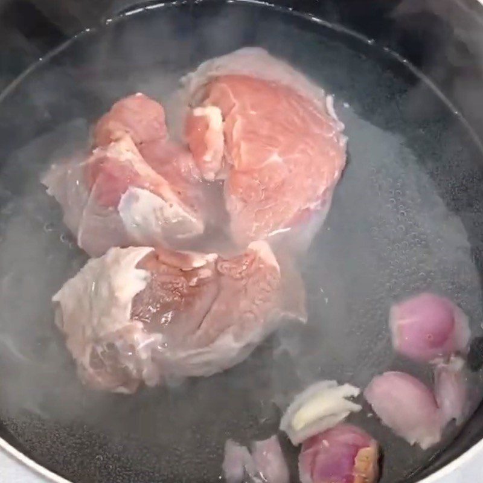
Prompt: Please estimate the real-world length of the sliced shallot located at <318, 410>, taking its longest visible dimension. Reply in plain English.
Response: around 3.8 centimetres

Prompt: please estimate depth for the sliced shallot located at <318, 410>
Reply in plain English.
Response: I'd estimate 46.4 centimetres.

Prompt: Ignore everything else; how wide is the sliced shallot located at <318, 410>? Reply in plain English.
Response: Around 2.0 centimetres across.

